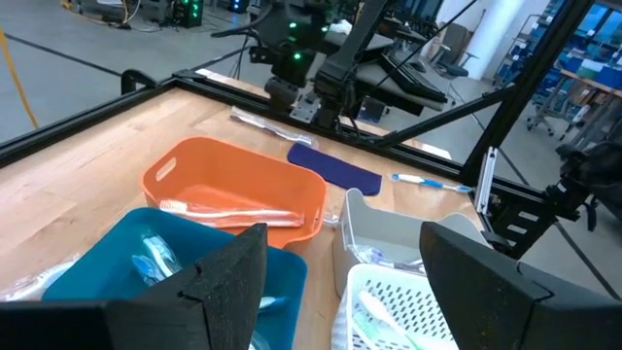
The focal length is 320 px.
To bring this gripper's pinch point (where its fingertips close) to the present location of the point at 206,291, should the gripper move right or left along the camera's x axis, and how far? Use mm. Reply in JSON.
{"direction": "left", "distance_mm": 31}

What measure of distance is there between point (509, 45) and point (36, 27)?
5.679 metres

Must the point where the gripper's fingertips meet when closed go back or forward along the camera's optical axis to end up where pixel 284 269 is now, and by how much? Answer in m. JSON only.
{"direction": "forward", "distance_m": 0.216}

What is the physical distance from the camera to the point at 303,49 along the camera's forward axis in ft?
1.708

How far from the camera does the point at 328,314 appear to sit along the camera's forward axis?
1.151ft

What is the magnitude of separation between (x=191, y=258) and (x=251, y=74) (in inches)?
133.62

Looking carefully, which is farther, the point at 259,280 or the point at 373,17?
the point at 373,17

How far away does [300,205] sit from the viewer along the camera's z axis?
1.478 ft

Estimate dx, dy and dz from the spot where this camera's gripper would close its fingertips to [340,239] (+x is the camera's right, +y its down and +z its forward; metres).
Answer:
(0.026, 0.061, 0.306)

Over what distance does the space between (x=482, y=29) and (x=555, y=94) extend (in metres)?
1.386

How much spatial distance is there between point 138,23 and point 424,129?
4430 millimetres

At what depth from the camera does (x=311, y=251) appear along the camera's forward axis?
42.4cm

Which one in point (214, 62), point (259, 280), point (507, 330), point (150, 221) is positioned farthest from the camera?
point (214, 62)

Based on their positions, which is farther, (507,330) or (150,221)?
(150,221)

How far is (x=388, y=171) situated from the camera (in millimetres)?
681

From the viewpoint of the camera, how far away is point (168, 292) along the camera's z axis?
61 millimetres

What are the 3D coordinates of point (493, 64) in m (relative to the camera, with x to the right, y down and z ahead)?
(2.672, -1.693, 4.643)

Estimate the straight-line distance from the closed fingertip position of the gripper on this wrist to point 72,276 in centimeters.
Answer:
24.9

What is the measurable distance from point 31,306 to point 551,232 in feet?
9.436

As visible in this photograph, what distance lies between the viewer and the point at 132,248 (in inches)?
12.27

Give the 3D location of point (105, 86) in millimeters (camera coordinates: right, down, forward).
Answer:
(-1608, -714, 2411)

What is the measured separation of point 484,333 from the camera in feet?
0.238

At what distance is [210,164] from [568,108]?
546.0 cm

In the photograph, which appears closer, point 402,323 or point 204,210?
point 402,323

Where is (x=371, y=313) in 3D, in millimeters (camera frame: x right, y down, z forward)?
(55, 129, 299)

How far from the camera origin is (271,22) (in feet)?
1.531

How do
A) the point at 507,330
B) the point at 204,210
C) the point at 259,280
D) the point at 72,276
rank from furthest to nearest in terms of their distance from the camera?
the point at 204,210
the point at 72,276
the point at 259,280
the point at 507,330
